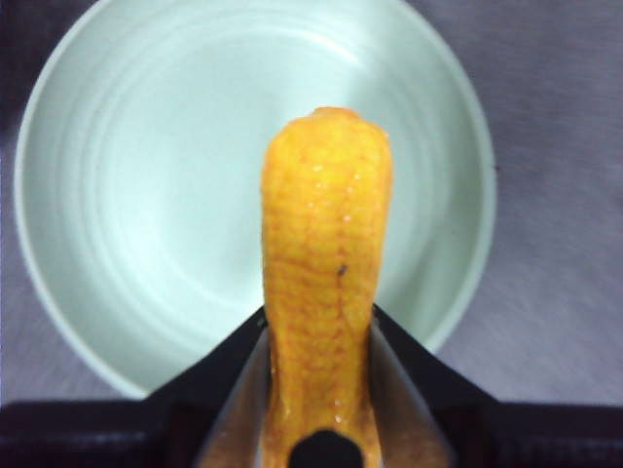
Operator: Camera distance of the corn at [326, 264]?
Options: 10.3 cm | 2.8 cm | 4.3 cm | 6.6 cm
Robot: 10.3 cm
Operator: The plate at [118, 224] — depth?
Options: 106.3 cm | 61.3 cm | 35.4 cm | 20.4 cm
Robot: 20.4 cm
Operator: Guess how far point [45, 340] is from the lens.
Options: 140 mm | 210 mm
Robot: 210 mm
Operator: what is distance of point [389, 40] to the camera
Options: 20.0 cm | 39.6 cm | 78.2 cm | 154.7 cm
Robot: 20.0 cm
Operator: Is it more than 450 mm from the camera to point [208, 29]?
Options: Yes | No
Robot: No
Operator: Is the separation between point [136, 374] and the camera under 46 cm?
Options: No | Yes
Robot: Yes
